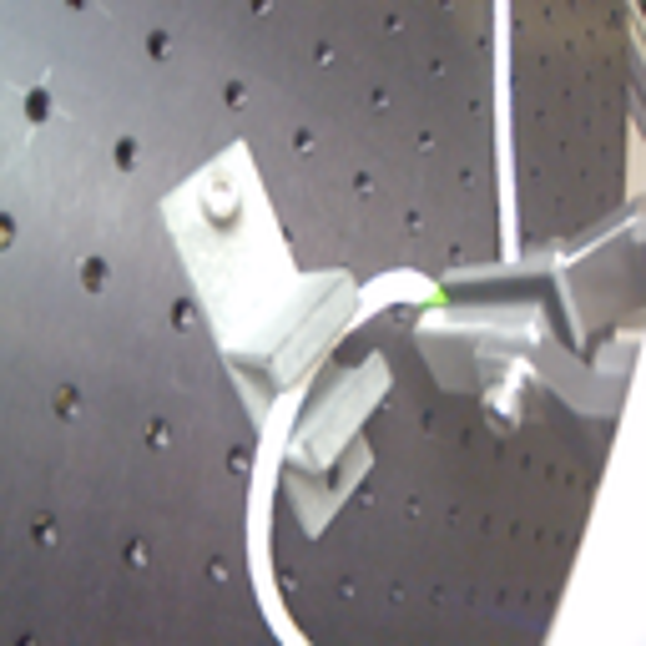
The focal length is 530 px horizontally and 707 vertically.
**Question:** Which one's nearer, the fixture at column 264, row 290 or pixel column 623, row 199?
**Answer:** The fixture at column 264, row 290 is closer to the camera.

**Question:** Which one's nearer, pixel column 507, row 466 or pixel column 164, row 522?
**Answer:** Closer: pixel column 164, row 522

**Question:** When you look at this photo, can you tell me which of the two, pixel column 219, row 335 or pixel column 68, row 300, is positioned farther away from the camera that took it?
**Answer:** Pixel column 219, row 335 is further.

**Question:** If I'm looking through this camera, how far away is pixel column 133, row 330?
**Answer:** The depth is 0.129 m.

